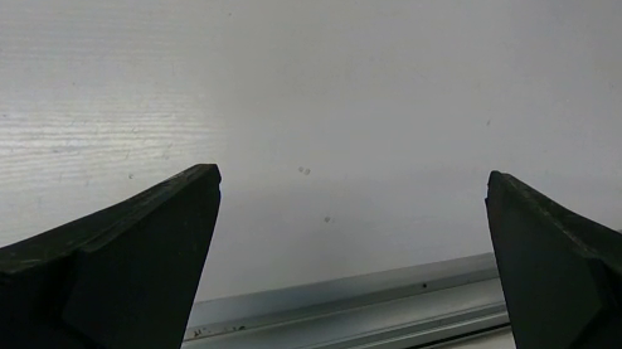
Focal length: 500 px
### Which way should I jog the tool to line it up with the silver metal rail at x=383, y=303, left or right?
right

